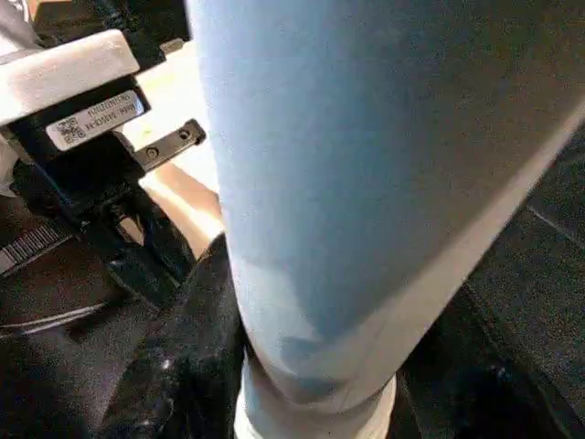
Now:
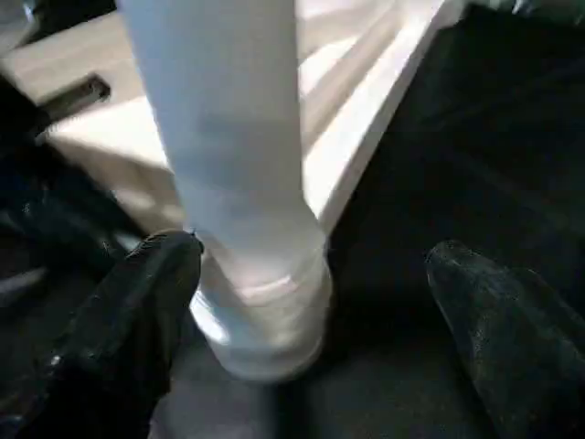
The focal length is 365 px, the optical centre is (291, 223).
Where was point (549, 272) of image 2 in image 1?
out of view
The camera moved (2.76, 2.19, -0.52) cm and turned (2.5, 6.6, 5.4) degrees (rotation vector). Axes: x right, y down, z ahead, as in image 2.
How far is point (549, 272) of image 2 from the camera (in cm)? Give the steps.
In image 1: out of view, so can't triangulate
Depth: about 16.4 cm
